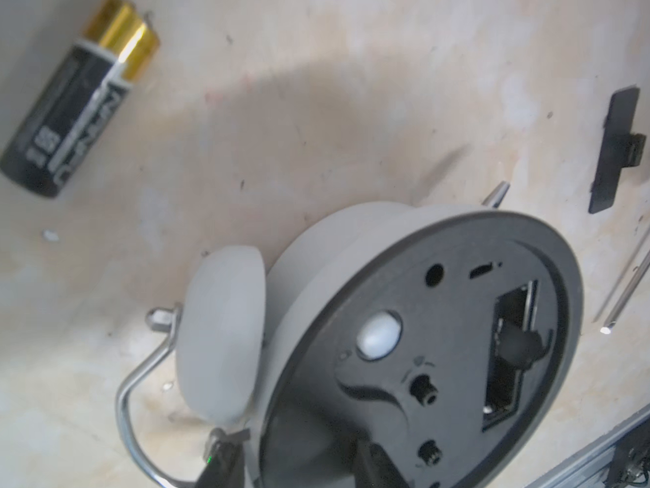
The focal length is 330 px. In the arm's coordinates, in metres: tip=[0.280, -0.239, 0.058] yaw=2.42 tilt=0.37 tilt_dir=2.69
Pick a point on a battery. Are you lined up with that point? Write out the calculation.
Battery: at (89, 85)
Spot straight below the gripper: (288, 451)
Gap right in the image ≈ -0.038 m
Gap up in the image ≈ 0.090 m
Image right, in the arm's axes = (cos(yaw), sin(yaw)) = (cos(2.42), sin(2.42)) = (-0.751, 0.661)
Image up, in the arm's axes = (-sin(yaw), cos(yaw)) = (-0.661, -0.751)
Move = gap right × image right + gap up × image up = -0.038 × (-0.751, 0.661) + 0.090 × (-0.661, -0.751) = (-0.031, -0.093) m
New position = tip + move = (0.280, -0.239) + (-0.031, -0.093) = (0.249, -0.332) m
Length of the move = √((-0.031)² + (-0.093)²) = 0.098 m
Lined up (within 0.02 m)? 0.098 ≥ 0.02, so no
